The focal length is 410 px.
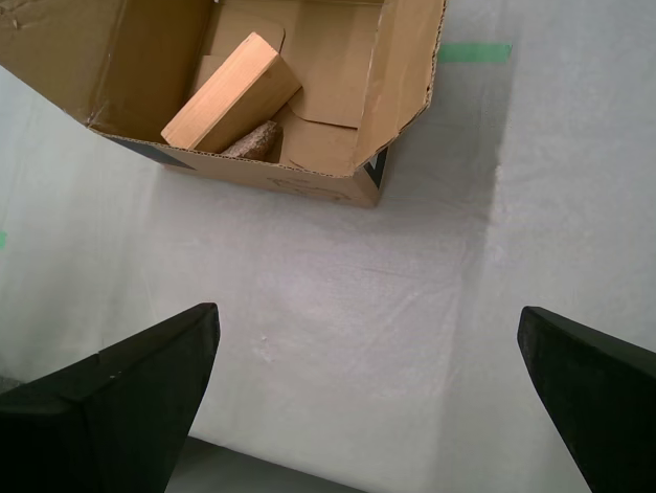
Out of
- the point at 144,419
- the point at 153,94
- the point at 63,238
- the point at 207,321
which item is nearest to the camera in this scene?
the point at 144,419

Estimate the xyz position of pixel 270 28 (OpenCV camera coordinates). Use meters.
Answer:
(-0.060, -0.227, 0.423)

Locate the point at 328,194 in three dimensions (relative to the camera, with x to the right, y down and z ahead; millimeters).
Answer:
(0, -45, 353)

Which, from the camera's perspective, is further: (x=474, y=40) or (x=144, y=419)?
(x=474, y=40)

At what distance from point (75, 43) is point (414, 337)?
369 mm

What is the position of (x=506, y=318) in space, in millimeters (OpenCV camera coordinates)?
(147, 59, 329)

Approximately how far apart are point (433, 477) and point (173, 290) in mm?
297

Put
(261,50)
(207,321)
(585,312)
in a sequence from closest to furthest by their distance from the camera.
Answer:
(207,321) < (585,312) < (261,50)

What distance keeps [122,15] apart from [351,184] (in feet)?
0.836

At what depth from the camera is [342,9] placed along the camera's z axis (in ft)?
1.325

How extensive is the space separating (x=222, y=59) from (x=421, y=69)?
0.290 meters

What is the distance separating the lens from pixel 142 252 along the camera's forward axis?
43.2 cm

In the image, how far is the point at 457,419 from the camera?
0.328m

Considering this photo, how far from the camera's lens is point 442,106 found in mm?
369

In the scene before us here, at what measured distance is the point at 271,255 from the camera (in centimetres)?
39.2

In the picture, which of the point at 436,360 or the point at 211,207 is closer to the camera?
the point at 436,360

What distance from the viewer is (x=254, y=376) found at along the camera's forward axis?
380mm

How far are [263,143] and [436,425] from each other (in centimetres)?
29.0

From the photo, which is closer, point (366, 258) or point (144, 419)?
point (144, 419)

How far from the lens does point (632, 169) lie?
1.062 feet

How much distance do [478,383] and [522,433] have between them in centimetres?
4.9

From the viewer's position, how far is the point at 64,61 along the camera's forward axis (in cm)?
32.3

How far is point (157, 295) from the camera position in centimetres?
42.0
